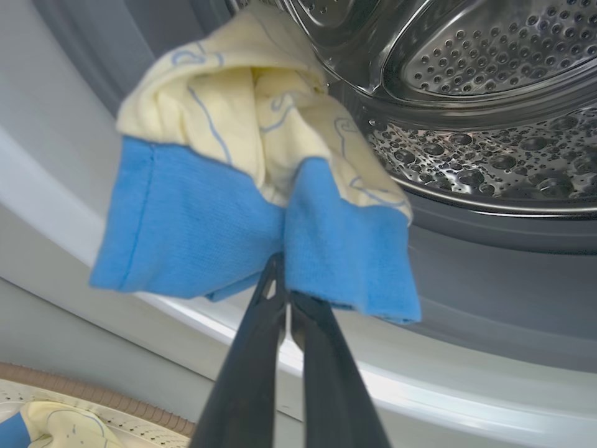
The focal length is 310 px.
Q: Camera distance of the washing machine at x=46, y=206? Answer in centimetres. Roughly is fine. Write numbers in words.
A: fourteen centimetres
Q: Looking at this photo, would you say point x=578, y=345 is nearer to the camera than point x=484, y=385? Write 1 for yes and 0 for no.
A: 1
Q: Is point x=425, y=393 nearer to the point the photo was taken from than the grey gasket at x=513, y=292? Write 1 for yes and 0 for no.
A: 0
